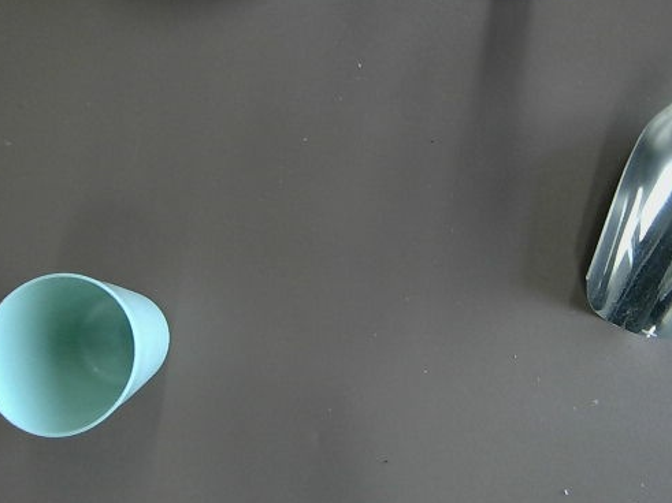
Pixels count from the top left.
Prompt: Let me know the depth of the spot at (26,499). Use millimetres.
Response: approx. 390 millimetres

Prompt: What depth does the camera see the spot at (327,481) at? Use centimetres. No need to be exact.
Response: approx. 38 centimetres

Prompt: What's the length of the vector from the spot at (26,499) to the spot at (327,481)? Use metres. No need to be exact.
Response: approx. 0.18 metres

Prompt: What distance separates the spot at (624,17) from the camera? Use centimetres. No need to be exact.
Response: approx. 37 centimetres

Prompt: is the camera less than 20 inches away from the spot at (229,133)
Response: yep

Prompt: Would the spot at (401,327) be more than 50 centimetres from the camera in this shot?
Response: nope

